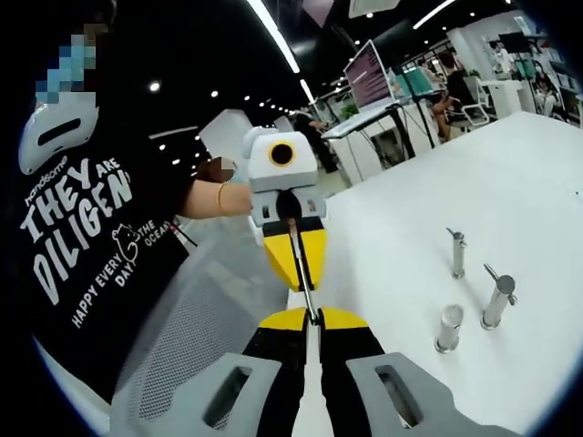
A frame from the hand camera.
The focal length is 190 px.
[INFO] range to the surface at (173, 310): 203 mm
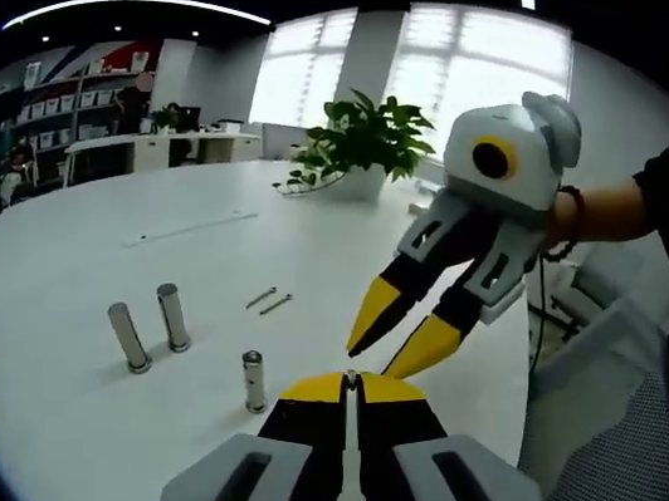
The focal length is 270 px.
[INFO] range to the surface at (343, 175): 810 mm
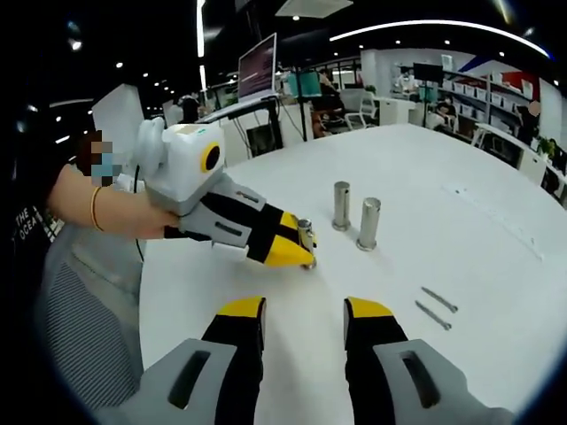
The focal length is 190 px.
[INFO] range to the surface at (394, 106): 2596 mm
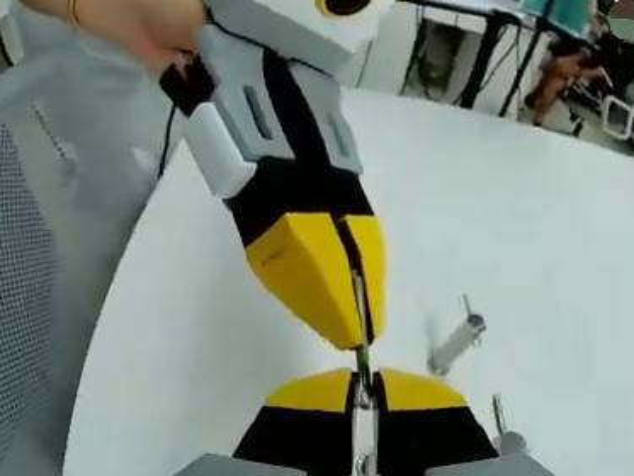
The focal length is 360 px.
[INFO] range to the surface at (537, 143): 496 mm
